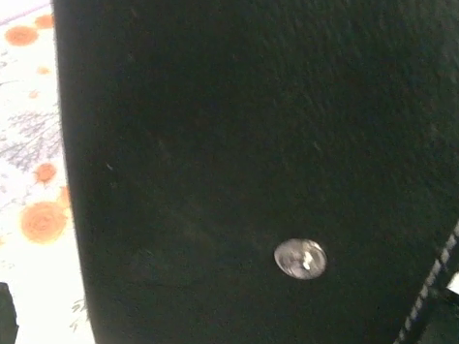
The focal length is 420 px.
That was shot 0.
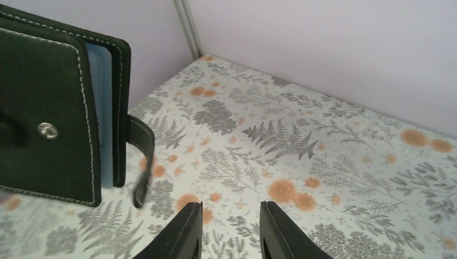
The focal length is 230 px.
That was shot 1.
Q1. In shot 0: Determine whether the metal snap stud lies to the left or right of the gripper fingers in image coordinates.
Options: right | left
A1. right

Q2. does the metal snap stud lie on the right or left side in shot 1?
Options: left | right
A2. left

